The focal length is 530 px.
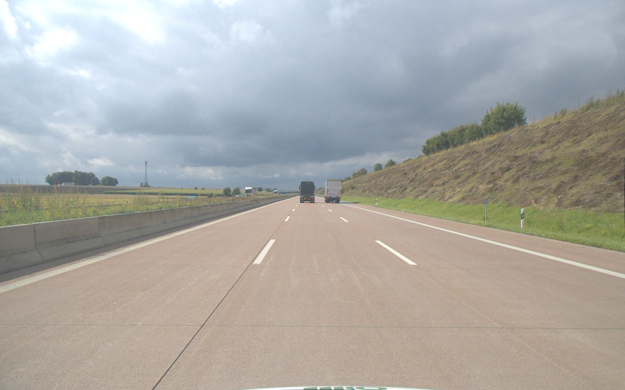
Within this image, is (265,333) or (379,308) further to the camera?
(379,308)

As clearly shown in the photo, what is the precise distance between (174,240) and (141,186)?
3250 millimetres

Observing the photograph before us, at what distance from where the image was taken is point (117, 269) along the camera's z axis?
34.0ft

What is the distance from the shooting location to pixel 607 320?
21.6ft

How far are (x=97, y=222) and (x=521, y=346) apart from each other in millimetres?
12431

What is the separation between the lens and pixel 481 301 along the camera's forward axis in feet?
24.9

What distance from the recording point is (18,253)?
10.6 m

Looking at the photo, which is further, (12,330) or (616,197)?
(616,197)

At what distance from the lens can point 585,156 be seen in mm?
34272

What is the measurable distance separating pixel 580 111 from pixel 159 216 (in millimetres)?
43904

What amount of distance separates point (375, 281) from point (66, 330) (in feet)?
17.2

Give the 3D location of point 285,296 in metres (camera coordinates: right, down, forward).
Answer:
(-0.48, 1.48, 7.83)

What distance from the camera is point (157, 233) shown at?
1977cm

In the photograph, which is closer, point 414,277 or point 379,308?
point 379,308

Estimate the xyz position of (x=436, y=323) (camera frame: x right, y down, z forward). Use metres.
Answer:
(1.43, 1.51, 6.33)

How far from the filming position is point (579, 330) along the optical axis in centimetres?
601

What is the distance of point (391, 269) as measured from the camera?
1072 centimetres

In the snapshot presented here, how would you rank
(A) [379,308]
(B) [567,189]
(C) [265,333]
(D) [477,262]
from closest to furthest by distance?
1. (C) [265,333]
2. (A) [379,308]
3. (D) [477,262]
4. (B) [567,189]

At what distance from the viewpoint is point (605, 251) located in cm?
1466

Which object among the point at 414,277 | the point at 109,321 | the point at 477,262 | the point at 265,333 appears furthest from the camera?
the point at 477,262

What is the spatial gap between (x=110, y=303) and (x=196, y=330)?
6.63ft

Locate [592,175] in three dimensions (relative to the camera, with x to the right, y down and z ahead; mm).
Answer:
(16123, -917, 30833)

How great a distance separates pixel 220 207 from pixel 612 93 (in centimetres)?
3461
